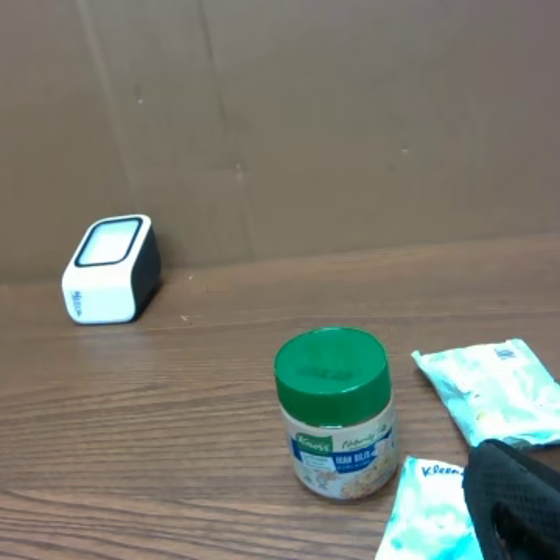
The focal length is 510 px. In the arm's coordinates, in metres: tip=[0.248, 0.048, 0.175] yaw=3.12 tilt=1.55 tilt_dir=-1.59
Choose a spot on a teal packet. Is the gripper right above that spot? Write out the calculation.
Teal packet: pixel (506, 402)
Going straight down, the gripper lands: below the image
Error right in the image ≈ 0.140 m
Error up in the image ≈ 0.175 m
Image right, in the arm's axes = (cos(yaw), sin(yaw)) = (cos(3.12), sin(3.12)) = (-1.000, 0.022)
Image up, in the arm's axes = (-sin(yaw), cos(yaw)) = (-0.022, -1.000)
Move = error right × image right + error up × image up = 0.140 × (-1.000, 0.022) + 0.175 × (-0.022, -1.000) = (-0.144, -0.172) m
Target = tip + move = (0.248, 0.048) + (-0.144, -0.172) = (0.104, -0.124) m
Distance to move = √((-0.144)² + (-0.172)²) = 0.224 m
Lined up (within 0.02 m)? 0.224 ≥ 0.02, so no
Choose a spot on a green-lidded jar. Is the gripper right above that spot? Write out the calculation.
Green-lidded jar: pixel (330, 363)
Going straight down, the gripper lands: below the image
Error right in the image ≈ 0.036 m
Error up in the image ≈ 0.167 m
Image right, in the arm's axes = (cos(yaw), sin(yaw)) = (cos(3.12), sin(3.12)) = (-1.000, 0.022)
Image up, in the arm's axes = (-sin(yaw), cos(yaw)) = (-0.022, -1.000)
Move = error right × image right + error up × image up = 0.036 × (-1.000, 0.022) + 0.167 × (-0.022, -1.000) = (-0.040, -0.166) m
Target = tip + move = (0.248, 0.048) + (-0.040, -0.166) = (0.208, -0.118) m
Distance to move = √((-0.040)² + (-0.166)²) = 0.171 m
Lined up (within 0.02 m)? 0.171 ≥ 0.02, so no
